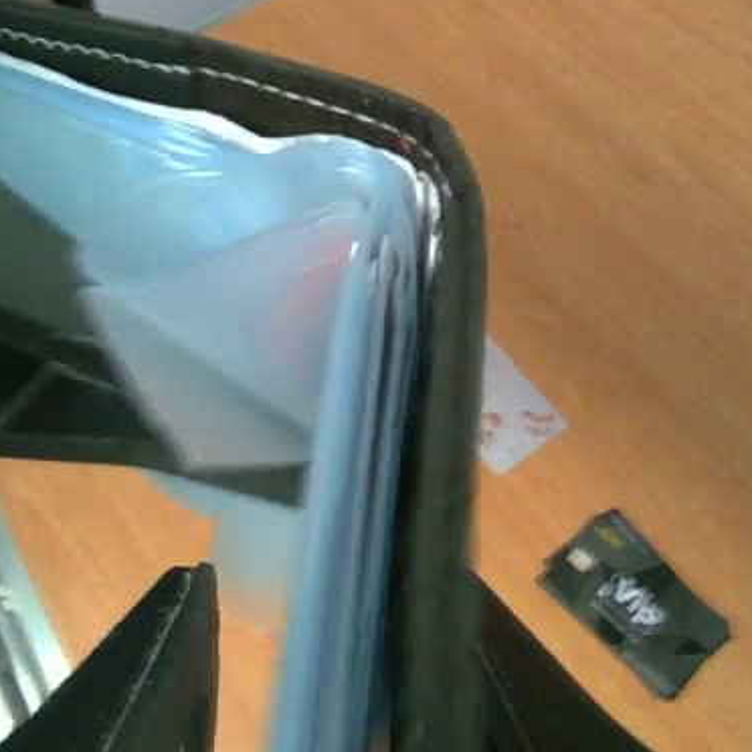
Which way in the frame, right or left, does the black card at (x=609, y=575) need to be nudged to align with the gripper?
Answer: Left.
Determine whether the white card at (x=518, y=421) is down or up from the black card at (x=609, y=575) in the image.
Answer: Up.
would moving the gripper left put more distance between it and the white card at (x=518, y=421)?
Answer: Yes.
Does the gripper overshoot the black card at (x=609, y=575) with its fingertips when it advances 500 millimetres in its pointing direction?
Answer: Yes.
